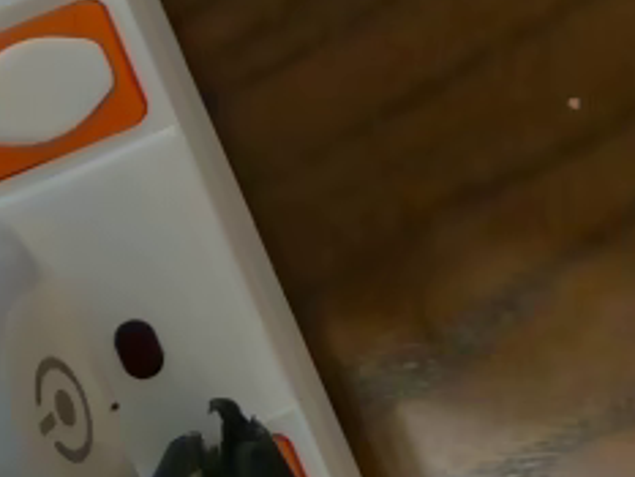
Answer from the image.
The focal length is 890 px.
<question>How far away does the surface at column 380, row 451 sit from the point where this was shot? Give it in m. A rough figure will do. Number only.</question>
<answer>0.12</answer>
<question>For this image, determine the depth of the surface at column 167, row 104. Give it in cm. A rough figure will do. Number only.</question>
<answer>10</answer>
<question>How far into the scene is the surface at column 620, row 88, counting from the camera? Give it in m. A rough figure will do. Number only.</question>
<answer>0.11</answer>
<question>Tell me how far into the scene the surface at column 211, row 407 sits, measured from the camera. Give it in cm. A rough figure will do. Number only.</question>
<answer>10</answer>
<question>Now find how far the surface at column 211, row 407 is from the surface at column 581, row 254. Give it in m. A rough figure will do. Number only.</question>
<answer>0.05</answer>
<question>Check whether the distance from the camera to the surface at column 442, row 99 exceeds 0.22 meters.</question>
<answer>no</answer>
